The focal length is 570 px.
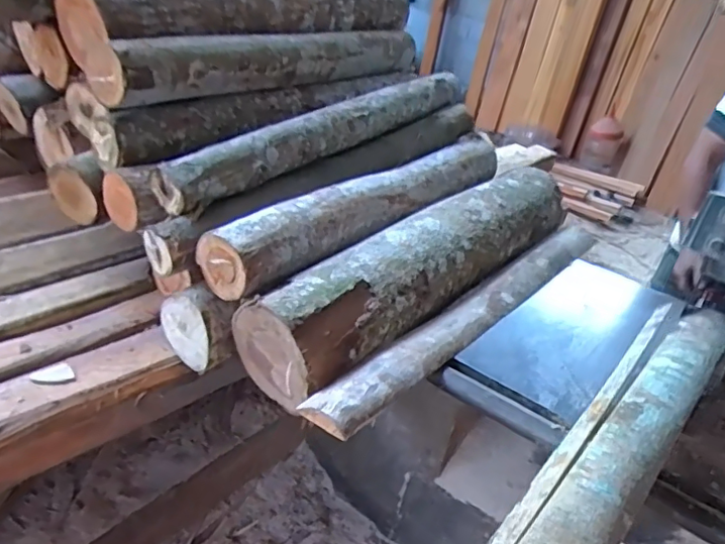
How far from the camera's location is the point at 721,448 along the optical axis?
100.7 cm

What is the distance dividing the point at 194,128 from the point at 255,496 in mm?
1000

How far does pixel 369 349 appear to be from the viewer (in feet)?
3.633

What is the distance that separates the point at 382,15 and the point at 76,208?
1.128 metres

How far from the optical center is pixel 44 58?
4.430 ft

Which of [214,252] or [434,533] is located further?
[434,533]

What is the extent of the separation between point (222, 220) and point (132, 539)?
770 mm

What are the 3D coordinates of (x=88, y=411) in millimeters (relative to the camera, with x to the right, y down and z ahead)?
(-535, 272, 1058)

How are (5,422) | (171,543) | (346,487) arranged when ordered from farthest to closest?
(346,487) > (171,543) > (5,422)

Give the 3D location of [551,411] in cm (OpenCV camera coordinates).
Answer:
(35.0, 26.1, 105.0)

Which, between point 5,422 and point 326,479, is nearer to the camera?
point 5,422

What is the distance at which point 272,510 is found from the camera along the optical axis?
155.8 cm

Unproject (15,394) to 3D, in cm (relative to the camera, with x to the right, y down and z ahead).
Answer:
(-65.3, 23.0, 101.7)

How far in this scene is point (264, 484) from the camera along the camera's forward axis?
62.21 inches

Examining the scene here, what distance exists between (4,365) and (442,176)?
1.155 m

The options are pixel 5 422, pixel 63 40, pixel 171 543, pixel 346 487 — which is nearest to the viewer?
pixel 5 422

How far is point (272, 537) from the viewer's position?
152.3 cm

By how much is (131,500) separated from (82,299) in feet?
1.607

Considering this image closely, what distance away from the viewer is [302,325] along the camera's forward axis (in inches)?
39.44

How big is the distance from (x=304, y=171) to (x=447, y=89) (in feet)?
2.205

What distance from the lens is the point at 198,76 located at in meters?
1.256

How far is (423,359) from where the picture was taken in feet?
3.603

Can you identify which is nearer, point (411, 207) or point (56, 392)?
point (56, 392)
